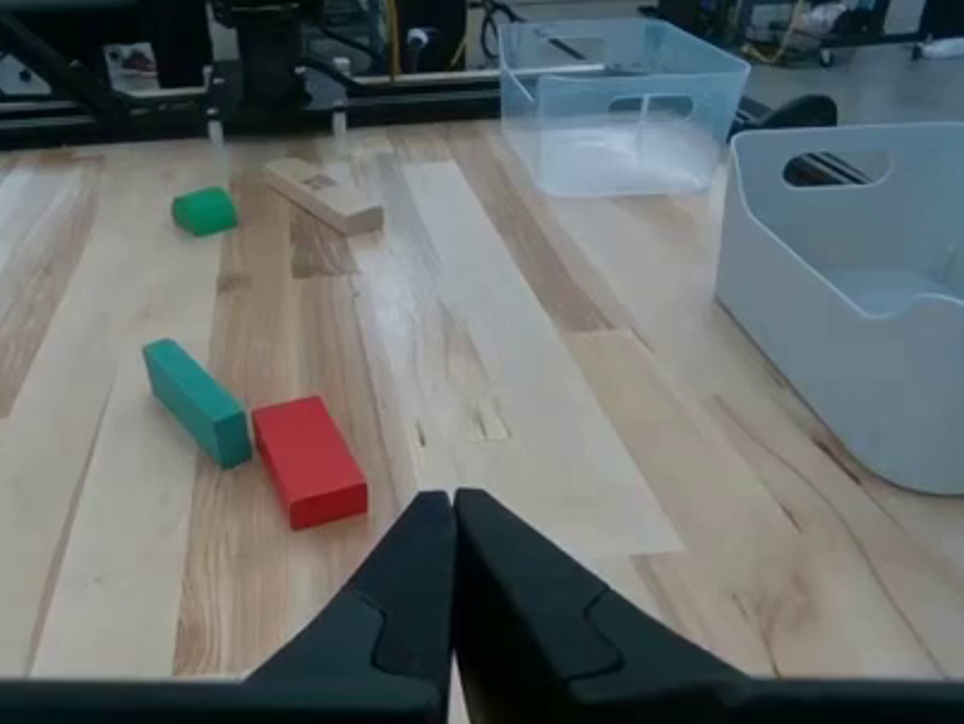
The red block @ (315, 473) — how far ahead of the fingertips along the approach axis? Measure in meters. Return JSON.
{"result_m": 0.165}
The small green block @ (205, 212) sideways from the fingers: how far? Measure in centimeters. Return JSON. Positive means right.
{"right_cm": -12.4}
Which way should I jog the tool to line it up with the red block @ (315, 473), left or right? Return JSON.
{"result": "left"}
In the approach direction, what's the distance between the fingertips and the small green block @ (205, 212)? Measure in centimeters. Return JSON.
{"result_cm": 41.9}
